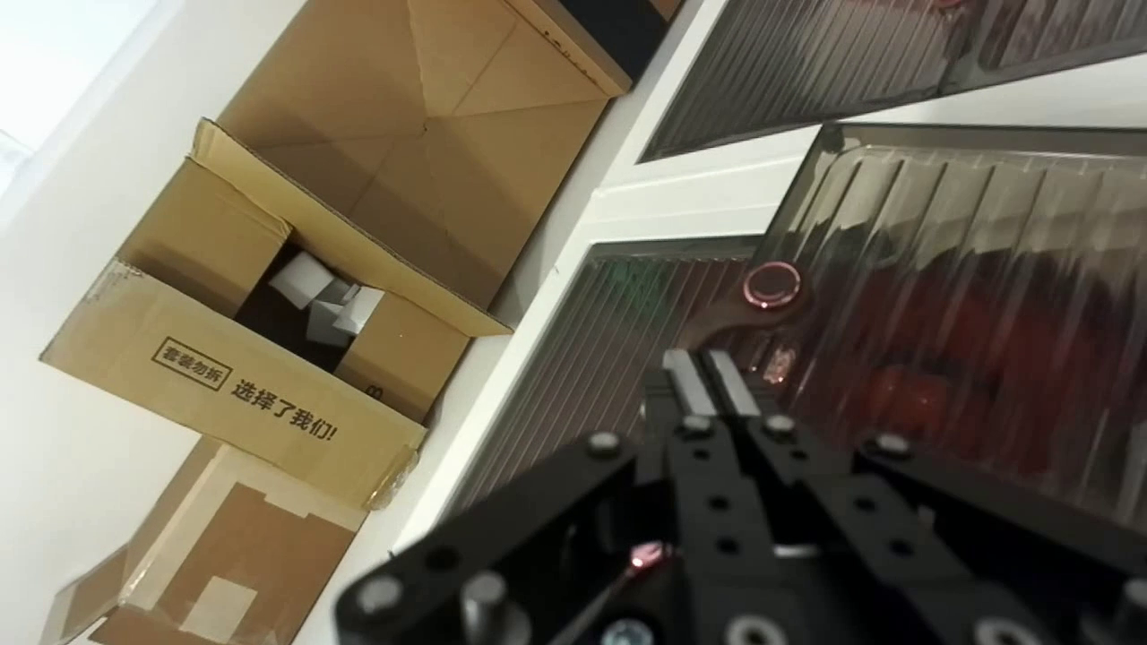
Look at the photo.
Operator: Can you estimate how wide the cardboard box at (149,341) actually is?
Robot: 494 mm
